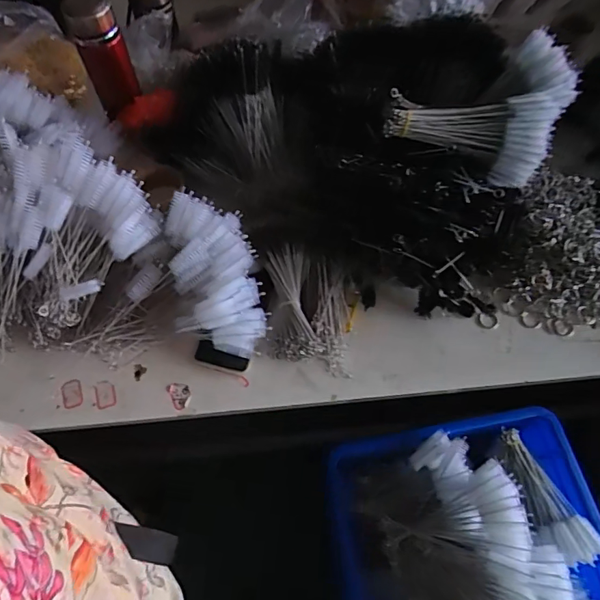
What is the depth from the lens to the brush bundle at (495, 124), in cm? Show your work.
Edge pixels: (391, 89), (542, 162)
True size parallel to the image plane ≈ 21.1 cm
Apparent size = √((542 - 391)² + (162 - 89)²) = 168 px
Focal length ≈ 460 px
Distance from the camera = focal length · true size / apparent size = 460 · 21.1 / 168 = 57.8 cm
